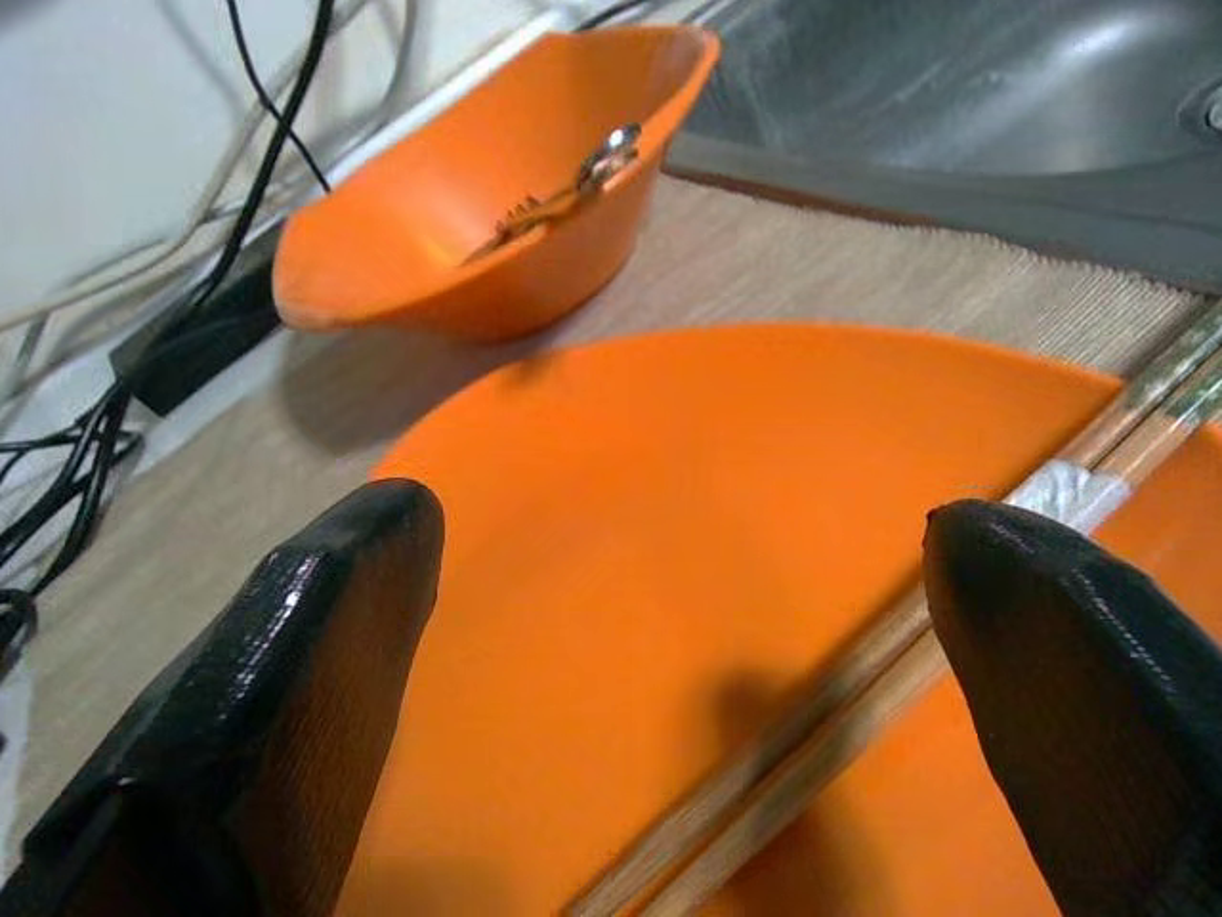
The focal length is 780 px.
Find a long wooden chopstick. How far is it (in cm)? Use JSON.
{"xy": [673, 839], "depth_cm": 13.2}
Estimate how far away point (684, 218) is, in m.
0.304
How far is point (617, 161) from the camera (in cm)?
19.3
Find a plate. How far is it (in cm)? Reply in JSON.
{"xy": [684, 507], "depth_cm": 18.7}
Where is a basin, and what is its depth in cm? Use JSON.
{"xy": [1054, 125], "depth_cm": 54.6}
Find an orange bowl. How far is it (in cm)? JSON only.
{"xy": [375, 253], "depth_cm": 33.7}
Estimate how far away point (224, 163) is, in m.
0.424
